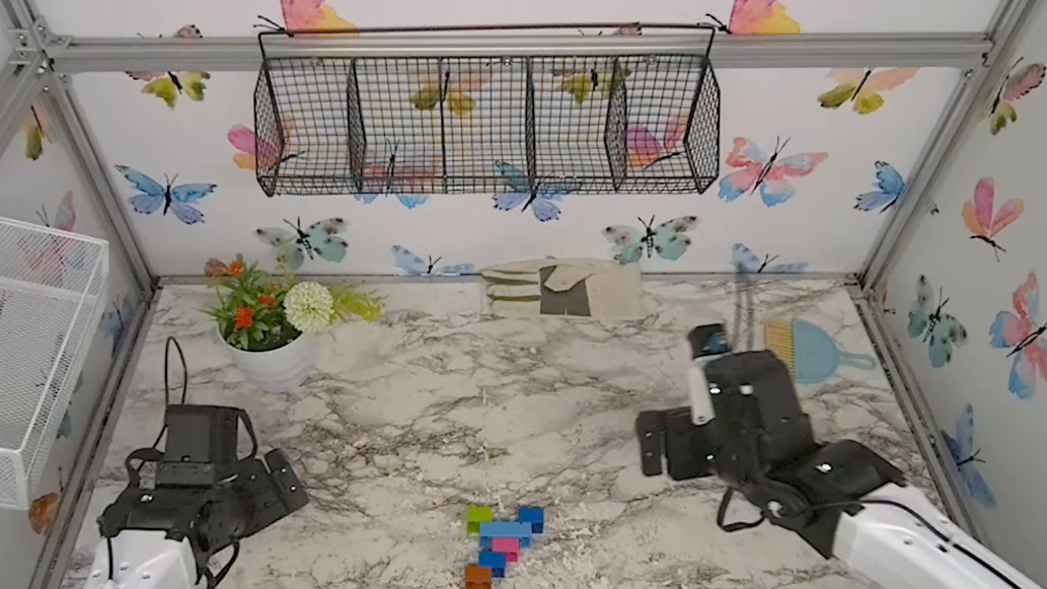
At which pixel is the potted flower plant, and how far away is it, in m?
(267, 323), 0.979 m
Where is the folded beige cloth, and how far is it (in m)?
(579, 288), 1.222 m
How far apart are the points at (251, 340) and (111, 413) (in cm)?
30.9
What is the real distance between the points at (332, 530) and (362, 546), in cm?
4.5
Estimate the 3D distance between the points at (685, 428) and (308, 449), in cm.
52.1
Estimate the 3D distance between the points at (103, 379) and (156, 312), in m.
0.128
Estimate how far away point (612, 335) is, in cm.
116.7
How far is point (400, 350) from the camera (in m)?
1.147
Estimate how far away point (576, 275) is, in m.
1.236
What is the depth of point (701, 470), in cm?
74.9
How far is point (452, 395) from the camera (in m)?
1.098
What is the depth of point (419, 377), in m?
1.112
